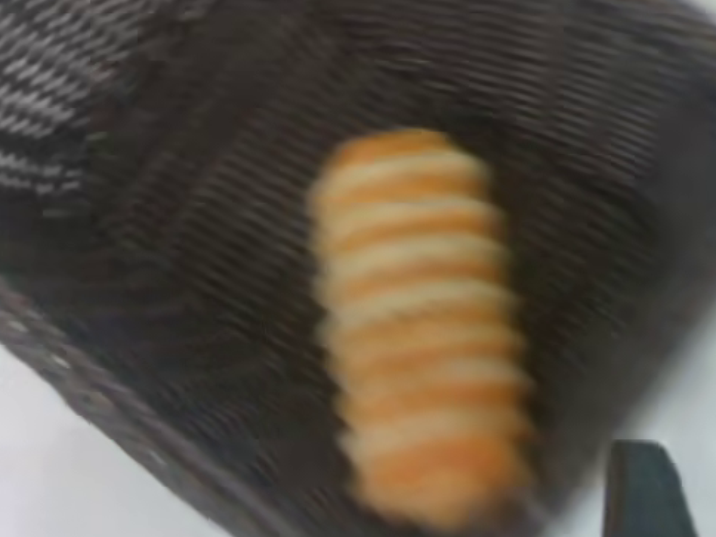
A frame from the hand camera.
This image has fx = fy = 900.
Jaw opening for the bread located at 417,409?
6.7 cm
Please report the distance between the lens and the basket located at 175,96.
39.8 cm
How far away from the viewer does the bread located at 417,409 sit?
28.2 cm
